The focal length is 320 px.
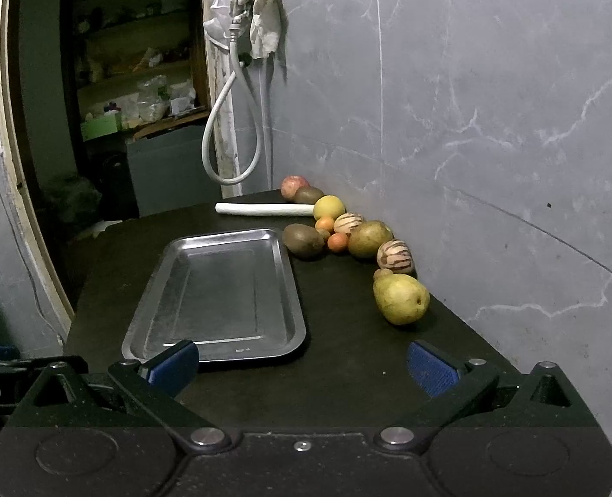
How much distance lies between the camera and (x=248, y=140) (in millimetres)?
961

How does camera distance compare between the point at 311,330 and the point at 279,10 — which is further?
the point at 279,10

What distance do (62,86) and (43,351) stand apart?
1645 mm

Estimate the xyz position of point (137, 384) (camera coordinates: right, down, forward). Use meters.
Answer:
(-0.046, 0.036, 0.074)

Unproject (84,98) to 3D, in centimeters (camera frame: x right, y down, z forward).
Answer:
(-145.5, -101.6, 159.7)

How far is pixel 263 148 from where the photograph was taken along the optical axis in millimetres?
964

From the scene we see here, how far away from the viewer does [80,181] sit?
1.502 m

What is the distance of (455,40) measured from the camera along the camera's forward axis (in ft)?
0.856

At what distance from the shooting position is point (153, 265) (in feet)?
1.635

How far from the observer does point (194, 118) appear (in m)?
1.214

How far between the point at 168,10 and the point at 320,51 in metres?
1.880

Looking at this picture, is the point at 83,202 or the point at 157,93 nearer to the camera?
the point at 83,202

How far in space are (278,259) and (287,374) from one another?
0.212 m

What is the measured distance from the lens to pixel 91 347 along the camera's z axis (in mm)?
324

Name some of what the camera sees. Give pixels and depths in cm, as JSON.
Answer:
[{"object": "kiwi", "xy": [304, 240], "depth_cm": 47.0}, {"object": "empty metal tray", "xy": [222, 291], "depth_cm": 42.1}, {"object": "red apple", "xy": [293, 186], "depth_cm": 68.3}, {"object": "white tube", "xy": [265, 209], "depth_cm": 63.4}, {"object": "lemon", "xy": [328, 207], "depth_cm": 56.1}, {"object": "green pear", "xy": [370, 240], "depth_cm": 44.5}]

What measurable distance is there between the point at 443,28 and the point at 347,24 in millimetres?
212

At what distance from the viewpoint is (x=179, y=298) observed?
0.412 meters

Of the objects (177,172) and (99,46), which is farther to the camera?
(99,46)
